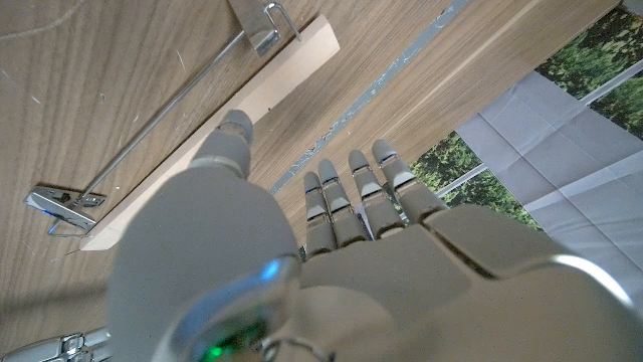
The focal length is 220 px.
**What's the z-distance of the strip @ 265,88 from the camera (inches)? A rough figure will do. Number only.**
8

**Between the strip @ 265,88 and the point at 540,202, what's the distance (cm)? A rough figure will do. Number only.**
45

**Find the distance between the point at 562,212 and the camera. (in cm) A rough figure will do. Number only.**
34

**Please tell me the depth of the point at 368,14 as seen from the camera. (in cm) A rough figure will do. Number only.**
20

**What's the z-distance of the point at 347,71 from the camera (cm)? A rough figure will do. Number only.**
24

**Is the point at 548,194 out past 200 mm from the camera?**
yes

